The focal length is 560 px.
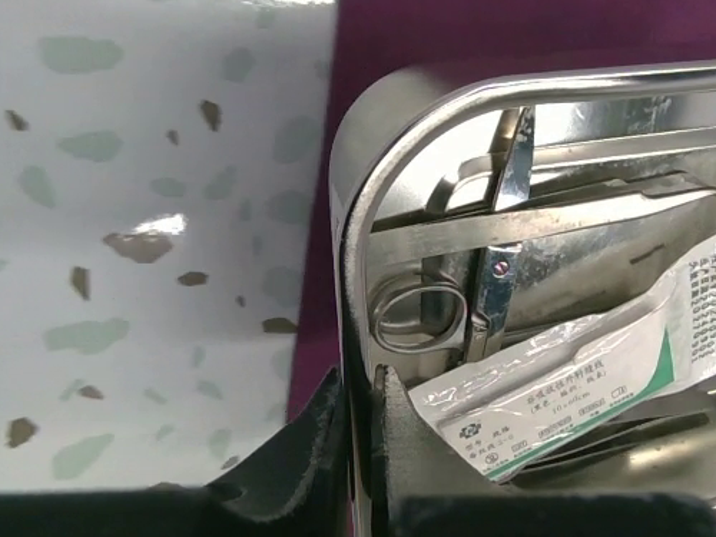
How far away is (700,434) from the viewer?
0.21 meters

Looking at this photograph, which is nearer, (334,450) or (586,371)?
(334,450)

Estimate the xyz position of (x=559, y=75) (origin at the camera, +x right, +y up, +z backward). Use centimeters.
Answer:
(4.0, 3.8, -10.8)

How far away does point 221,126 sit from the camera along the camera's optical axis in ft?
0.61

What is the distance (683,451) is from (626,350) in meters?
0.09

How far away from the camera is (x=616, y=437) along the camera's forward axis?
20.4cm

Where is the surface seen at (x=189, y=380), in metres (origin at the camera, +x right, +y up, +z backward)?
(-0.065, -0.044, -0.222)

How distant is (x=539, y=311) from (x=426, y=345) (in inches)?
1.40

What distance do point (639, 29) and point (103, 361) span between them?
0.866 feet

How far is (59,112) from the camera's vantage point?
6.56 inches

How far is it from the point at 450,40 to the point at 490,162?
0.318 feet

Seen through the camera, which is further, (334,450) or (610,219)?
(610,219)

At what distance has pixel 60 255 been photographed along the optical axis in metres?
0.18

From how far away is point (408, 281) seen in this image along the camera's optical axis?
145 millimetres

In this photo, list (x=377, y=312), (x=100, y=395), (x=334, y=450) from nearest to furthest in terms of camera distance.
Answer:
(x=334, y=450), (x=377, y=312), (x=100, y=395)

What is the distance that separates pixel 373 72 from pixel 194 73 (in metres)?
0.06

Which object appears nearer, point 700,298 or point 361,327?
point 361,327

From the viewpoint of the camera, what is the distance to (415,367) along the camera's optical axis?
15.7cm

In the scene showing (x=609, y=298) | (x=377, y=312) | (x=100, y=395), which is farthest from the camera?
(x=100, y=395)

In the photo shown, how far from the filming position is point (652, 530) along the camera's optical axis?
30 millimetres

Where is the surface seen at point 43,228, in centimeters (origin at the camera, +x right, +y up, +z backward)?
(-9.6, 1.2, -17.8)

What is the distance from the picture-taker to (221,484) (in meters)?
0.08

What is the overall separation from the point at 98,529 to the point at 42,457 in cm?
20.4
